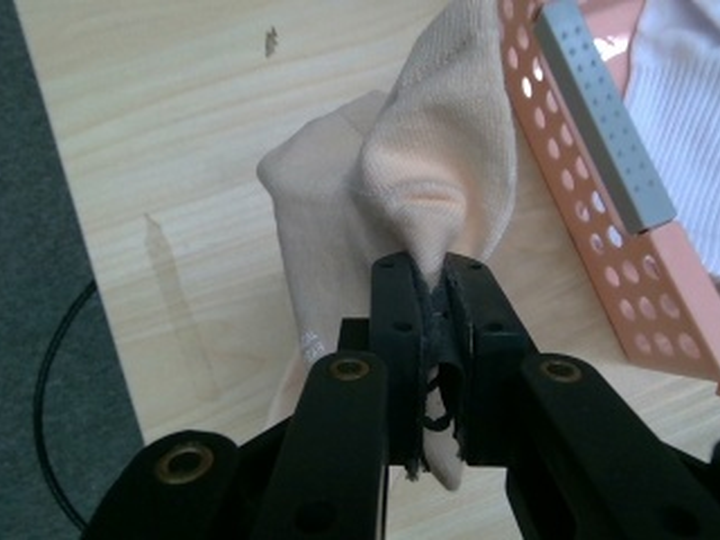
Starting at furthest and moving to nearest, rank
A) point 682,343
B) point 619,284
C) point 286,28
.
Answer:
1. point 286,28
2. point 619,284
3. point 682,343

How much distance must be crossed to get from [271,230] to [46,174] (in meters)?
0.884

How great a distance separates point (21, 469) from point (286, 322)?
0.889 m

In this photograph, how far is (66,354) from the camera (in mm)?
873

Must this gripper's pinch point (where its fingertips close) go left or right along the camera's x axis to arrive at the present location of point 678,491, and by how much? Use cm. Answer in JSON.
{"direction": "right", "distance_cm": 1.8}

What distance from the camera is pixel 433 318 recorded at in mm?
98

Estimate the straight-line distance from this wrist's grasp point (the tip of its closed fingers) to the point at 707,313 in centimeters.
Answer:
9.0

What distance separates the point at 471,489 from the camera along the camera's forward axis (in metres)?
0.212

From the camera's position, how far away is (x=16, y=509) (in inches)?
33.38

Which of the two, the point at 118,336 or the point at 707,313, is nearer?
the point at 707,313

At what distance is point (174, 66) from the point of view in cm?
24.3

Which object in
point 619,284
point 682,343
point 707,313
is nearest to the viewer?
point 707,313

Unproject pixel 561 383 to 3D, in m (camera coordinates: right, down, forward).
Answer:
(0.029, 0.016, 0.069)

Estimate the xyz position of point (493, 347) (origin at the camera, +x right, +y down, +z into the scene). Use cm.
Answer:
(2.2, 1.3, 7.8)

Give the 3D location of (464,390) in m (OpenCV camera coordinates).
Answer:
(0.018, 0.020, 0.082)

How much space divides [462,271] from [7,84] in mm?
1137

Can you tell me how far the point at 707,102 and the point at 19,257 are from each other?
3.378ft

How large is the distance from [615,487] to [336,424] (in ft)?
0.107

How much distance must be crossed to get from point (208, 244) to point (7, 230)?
0.882 m

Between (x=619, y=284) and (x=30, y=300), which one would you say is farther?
(x=30, y=300)

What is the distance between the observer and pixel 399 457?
0.270ft

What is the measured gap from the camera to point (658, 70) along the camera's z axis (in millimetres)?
226

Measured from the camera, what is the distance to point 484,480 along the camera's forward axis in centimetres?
21.2

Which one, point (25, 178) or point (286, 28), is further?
point (25, 178)

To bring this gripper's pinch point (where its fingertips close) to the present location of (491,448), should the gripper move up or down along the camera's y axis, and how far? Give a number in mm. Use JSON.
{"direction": "down", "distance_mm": 23}

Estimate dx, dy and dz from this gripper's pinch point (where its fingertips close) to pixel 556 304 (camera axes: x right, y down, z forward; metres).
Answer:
(0.076, 0.009, 0.109)

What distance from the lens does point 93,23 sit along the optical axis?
247 mm
